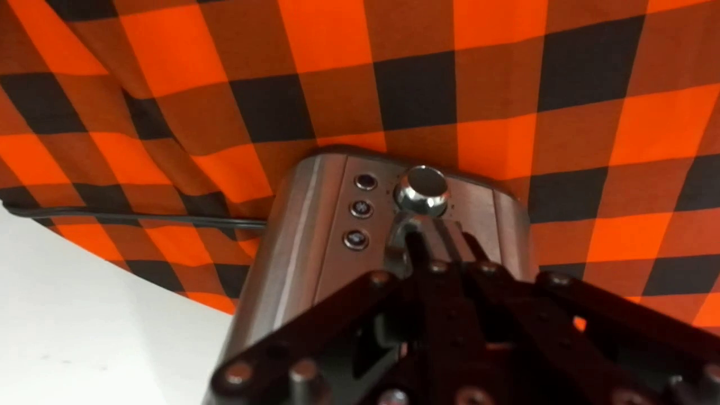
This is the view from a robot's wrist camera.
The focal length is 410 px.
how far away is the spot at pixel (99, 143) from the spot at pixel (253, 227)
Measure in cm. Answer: 11.1
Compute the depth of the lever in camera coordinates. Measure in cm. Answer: 17.8
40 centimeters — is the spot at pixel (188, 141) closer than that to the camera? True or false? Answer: true
